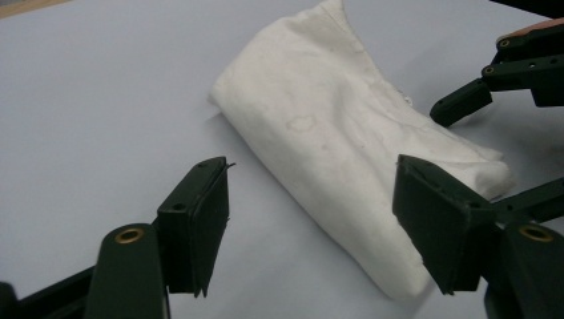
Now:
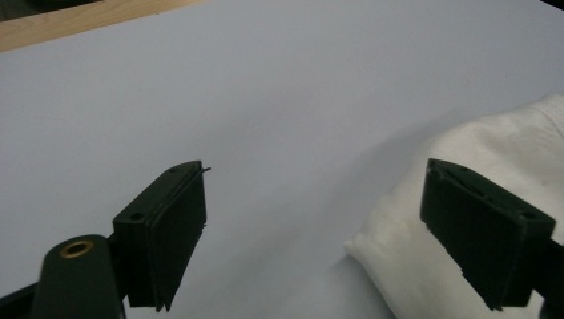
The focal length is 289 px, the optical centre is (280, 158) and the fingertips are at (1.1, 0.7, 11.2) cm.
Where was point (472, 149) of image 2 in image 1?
[281, 32]
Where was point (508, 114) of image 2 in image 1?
[302, 11]
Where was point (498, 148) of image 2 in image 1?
[298, 30]
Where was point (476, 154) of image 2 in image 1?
[284, 35]
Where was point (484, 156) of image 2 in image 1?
[290, 36]
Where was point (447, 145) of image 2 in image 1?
[266, 32]
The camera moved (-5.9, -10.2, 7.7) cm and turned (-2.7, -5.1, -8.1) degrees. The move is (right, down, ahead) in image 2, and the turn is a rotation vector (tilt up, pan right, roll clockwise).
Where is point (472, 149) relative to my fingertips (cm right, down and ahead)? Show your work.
Match in image 1: (281, 32)
Lens distortion: small
Without the rotation = (281, 32) rotated by (2.7, 5.1, 8.1) degrees = (326, 18)
Shift in x = 326 - 472 = -146 px
Pixels from centre = 326 - 280 = 46 px
Depth = (focal length · move right - pixels from centre · move ahead) / shift = (289 · (-5.9) - 46 · 7.7) / (-146) = (-1705.1 - 354.2) / (-146) = -2059.3 / (-146) = 14.1 cm
Right of the camera = (x - centre x) · depth / focal length = (472 - 280) · 14.1 / 289 = 9.4 cm
Down from the camera = (y - centre y) · depth / focal length = (149 - 158) · 14.1 / 289 = -0.4 cm
From the fingertips = (right, down, depth) - fingertips = (9.4, -0.4, 14.1) - (1.1, 0.7, 11.2) = (8.3, -1.1, 2.9) cm
If I closed now, would that point be between the fingertips? no
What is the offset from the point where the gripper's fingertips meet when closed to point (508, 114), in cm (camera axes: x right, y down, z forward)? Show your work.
Match in image 1: (302, 11)
Lens distortion: small
Without the rotation = (302, 11) rotated by (2.7, 5.1, 8.1) degrees = (351, -2)
Shift in x = 351 - 508 = -157 px
Pixels from centre = 351 - 280 = 71 px
Depth = (focal length · move right - pixels from centre · move ahead) / shift = (289 · (-5.9) - 71 · 7.7) / (-157) = (-1705.1 - 546.7) / (-157) = -2251.8 / (-157) = 14.3 cm
Right of the camera = (x - centre x) · depth / focal length = (508 - 280) · 14.3 / 289 = 11.3 cm
Down from the camera = (y - centre y) · depth / focal length = (114 - 158) · 14.3 / 289 = -2.2 cm
From the fingertips = (right, down, depth) - fingertips = (11.3, -2.2, 14.3) - (1.1, 0.7, 11.2) = (10.2, -2.9, 3.1) cm
If I closed now, would that point be between the fingertips? no
